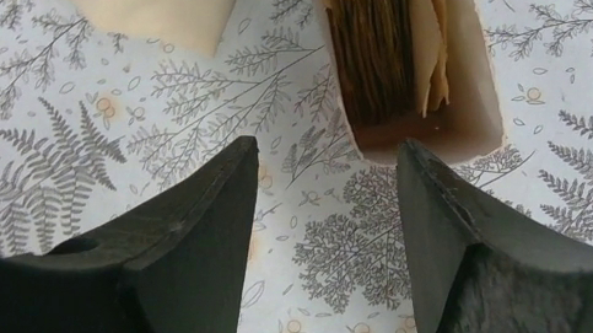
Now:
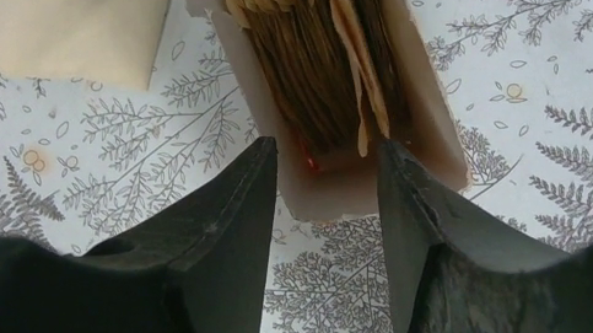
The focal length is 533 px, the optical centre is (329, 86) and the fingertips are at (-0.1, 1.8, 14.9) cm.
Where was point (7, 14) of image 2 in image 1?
out of view
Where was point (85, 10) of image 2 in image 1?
out of view
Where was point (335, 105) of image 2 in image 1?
[388, 82]
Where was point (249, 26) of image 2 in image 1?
[331, 7]
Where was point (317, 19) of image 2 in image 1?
[389, 6]
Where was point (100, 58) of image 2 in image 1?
[179, 24]
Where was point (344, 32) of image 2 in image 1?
[414, 18]
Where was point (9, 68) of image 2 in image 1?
[102, 23]
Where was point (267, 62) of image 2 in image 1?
[338, 39]
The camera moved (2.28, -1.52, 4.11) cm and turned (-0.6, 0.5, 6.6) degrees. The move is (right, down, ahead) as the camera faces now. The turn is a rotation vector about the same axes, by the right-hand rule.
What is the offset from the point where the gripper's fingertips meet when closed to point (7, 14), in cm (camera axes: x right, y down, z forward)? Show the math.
In image 1: out of view, so can't triangulate
Depth by eye ≈ 24.8 cm
Right of the camera = (x - centre x) · depth / focal length = (7 - 329) · 24.8 / 533 = -15.0 cm
Down from the camera = (y - centre y) · depth / focal length = (14 - 86) · 24.8 / 533 = -3.4 cm
From the fingertips = (right, down, depth) - fingertips = (-15.0, -3.4, 24.8) - (-0.1, 1.8, 14.9) = (-14.9, -5.2, 9.9) cm
If I closed now, would that point be between the fingertips? no
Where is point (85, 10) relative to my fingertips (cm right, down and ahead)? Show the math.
In image 1: out of view, so can't triangulate
Depth by eye ≈ 26.1 cm
Right of the camera = (x - centre x) · depth / focal length = (85 - 329) · 26.1 / 533 = -11.9 cm
Down from the camera = (y - centre y) · depth / focal length = (10 - 86) · 26.1 / 533 = -3.7 cm
From the fingertips = (right, down, depth) - fingertips = (-11.9, -3.7, 26.1) - (-0.1, 1.8, 14.9) = (-11.8, -5.5, 11.2) cm
If I closed now, would that point be between the fingertips? no
